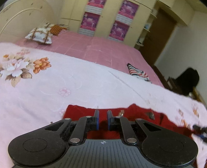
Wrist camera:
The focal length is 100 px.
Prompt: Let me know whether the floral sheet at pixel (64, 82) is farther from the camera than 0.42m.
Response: No

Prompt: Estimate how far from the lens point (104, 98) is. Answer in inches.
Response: ~9.8in

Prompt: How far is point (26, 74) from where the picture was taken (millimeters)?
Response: ~209mm

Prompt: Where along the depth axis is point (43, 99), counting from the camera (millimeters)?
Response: ~185mm

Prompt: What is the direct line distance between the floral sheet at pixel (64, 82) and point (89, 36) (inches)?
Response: ~67.9in

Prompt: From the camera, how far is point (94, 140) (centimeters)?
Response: ~6.2cm

